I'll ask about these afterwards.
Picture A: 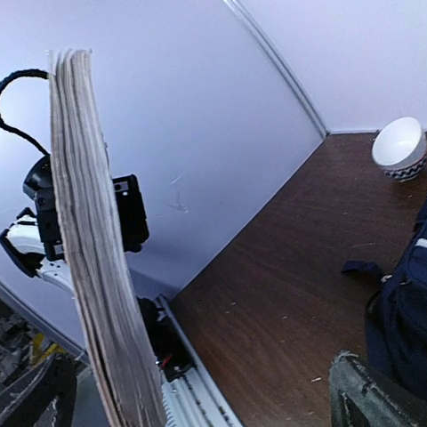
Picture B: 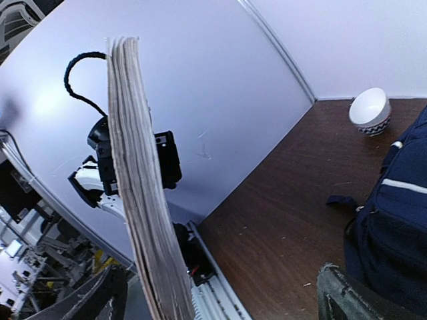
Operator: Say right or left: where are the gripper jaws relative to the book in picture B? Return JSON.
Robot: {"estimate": "right"}
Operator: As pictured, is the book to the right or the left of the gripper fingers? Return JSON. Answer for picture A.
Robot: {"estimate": "left"}
